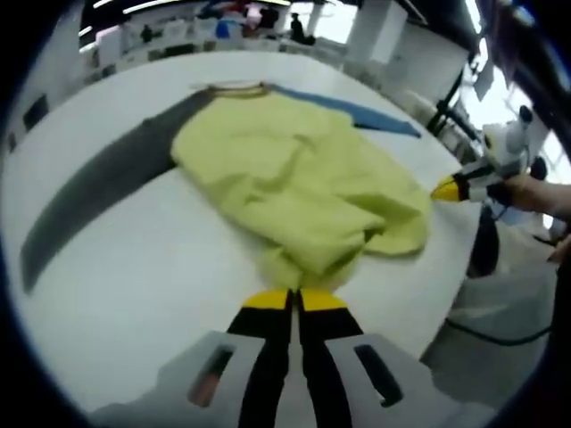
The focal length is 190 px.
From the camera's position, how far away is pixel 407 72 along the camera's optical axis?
2983 millimetres

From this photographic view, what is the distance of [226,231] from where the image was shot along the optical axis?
0.483ft

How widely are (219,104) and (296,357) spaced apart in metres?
0.34

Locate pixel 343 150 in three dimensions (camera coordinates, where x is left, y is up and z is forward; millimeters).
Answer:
(-71, 83, 255)

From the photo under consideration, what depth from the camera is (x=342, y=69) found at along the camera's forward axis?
1944 millimetres

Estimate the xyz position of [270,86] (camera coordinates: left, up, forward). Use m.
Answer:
(0.048, 0.265, 0.348)

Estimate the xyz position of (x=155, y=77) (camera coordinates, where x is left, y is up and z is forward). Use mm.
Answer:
(408, 391, 346)

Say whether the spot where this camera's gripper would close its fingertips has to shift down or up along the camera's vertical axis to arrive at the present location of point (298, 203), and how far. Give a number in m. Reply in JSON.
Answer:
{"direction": "up", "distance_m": 0.054}

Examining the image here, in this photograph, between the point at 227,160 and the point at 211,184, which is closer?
the point at 211,184

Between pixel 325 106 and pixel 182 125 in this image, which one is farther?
pixel 325 106

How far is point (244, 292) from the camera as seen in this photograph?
4.85 inches

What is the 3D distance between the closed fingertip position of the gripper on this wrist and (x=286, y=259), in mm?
16

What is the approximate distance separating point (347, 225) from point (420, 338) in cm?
14.3

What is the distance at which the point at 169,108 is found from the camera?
239 millimetres

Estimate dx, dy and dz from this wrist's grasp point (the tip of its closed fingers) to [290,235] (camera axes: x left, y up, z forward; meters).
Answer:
(-0.001, 0.032, 0.005)

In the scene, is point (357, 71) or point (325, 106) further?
point (357, 71)

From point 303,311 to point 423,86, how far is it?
494.6cm

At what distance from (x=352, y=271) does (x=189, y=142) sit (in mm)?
221

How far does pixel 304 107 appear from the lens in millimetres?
319

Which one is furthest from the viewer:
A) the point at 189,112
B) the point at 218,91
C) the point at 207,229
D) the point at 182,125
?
the point at 218,91

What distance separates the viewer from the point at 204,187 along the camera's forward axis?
162 millimetres

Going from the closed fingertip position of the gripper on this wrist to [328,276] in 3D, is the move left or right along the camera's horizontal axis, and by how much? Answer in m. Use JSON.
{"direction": "right", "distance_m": 0.030}

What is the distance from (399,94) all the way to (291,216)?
5.07 metres

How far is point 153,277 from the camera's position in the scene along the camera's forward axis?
107 millimetres

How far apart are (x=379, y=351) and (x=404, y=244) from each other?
5.82 inches

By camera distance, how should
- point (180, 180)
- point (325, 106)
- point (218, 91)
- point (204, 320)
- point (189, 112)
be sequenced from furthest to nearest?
point (325, 106)
point (218, 91)
point (189, 112)
point (180, 180)
point (204, 320)

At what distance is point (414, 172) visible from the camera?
0.954 ft
